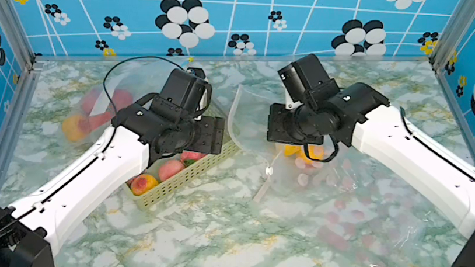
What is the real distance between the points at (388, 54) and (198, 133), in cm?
76.8
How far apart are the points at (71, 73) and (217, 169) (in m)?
0.502
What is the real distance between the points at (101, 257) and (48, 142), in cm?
32.3
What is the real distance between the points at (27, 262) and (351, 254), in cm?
68.1
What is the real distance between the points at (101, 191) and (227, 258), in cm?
45.3
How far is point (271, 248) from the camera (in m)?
0.892
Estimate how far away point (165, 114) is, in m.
0.642
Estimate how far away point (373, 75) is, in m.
1.191
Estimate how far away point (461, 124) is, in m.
1.138
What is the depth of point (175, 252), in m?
0.884
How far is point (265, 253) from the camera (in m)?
0.883
